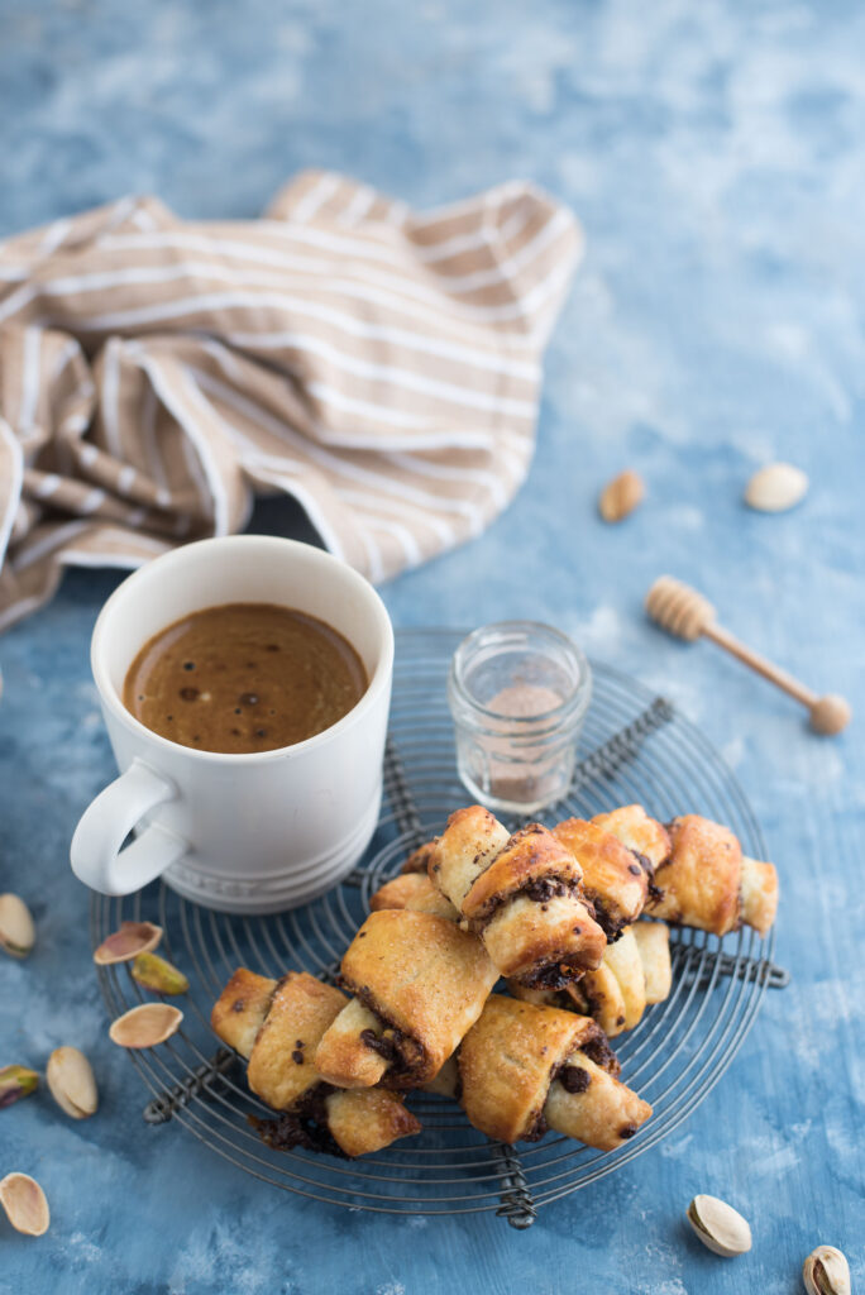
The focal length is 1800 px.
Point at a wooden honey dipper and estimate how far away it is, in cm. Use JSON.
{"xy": [703, 622], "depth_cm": 65.9}
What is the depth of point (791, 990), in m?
0.566
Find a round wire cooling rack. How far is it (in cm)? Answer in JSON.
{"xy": [329, 925], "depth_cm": 57.5}
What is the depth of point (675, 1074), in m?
0.535
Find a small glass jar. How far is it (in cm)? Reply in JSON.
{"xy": [519, 713], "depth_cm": 59.4}
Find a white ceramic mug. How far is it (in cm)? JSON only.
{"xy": [245, 794], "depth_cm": 51.4}
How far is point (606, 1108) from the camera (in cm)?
49.5
